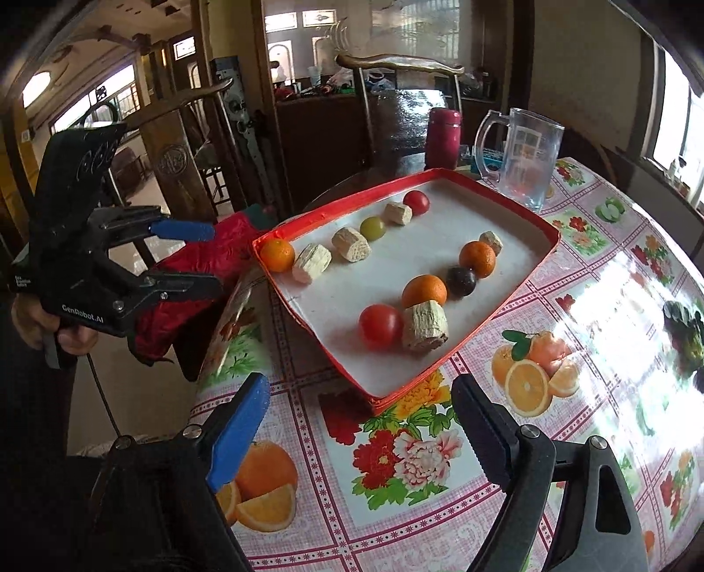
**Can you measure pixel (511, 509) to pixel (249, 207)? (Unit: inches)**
32.6 in

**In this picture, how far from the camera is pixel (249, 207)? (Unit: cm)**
71.2 cm

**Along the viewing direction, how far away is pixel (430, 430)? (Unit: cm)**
16.2 cm

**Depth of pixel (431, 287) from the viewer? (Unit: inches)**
7.9 in

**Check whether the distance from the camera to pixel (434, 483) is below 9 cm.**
No

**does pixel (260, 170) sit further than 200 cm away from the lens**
No

